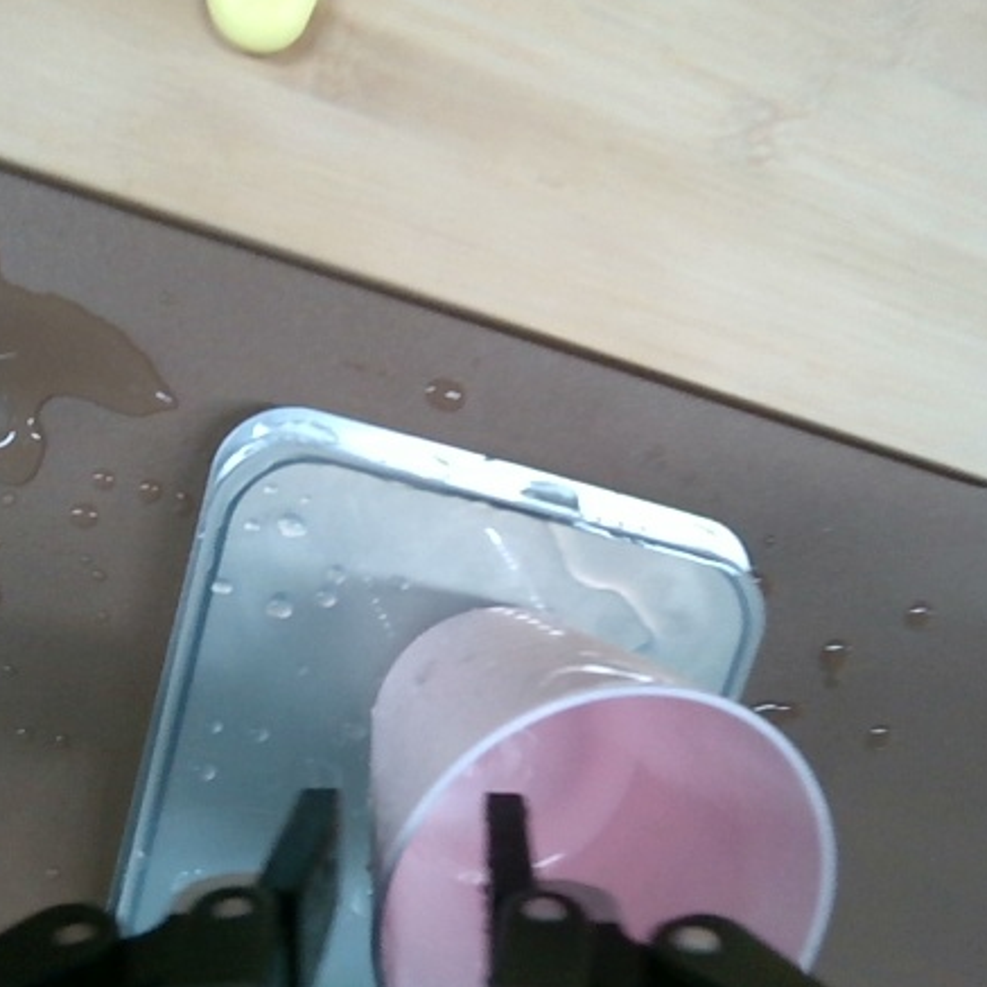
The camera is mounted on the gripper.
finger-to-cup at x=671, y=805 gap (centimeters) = 6.3
